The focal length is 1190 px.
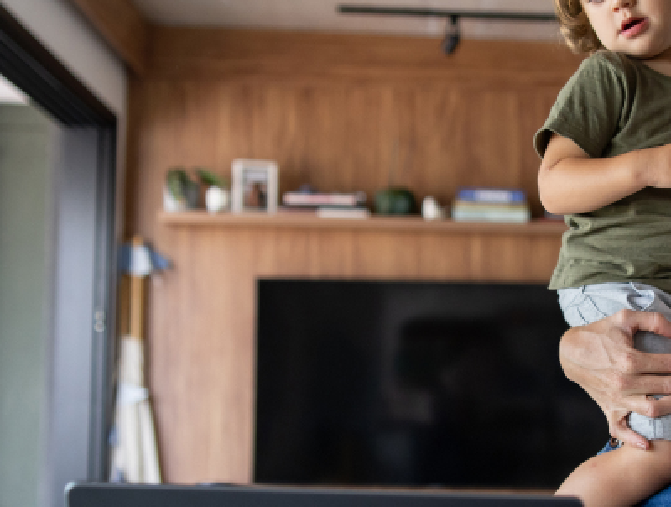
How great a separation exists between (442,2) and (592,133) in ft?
10.8

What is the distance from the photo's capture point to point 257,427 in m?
5.00

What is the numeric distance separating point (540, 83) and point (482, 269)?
851 millimetres

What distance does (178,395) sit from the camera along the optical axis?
5.12 meters

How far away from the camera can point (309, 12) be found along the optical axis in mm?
4984

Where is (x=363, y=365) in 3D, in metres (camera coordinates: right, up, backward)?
(0.12, -0.46, -4.96)

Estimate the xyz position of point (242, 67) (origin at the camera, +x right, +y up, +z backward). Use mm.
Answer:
(-384, 790, -5276)

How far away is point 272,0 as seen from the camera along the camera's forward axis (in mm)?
4860

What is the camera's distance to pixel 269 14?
504cm

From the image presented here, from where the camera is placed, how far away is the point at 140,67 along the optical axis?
17.1ft

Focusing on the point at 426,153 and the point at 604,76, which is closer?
the point at 604,76

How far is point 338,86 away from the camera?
17.1 ft

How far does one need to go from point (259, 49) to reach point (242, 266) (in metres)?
0.93

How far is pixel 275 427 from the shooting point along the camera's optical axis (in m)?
4.99

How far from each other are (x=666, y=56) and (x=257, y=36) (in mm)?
3840

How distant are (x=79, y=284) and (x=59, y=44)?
1.09m

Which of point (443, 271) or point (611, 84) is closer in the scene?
point (611, 84)

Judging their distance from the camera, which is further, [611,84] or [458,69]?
[458,69]

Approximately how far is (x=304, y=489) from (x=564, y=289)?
91 centimetres

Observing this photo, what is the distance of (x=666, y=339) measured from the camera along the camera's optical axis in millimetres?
1318

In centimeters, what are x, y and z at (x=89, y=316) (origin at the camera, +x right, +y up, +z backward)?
(-97, -26, -498)
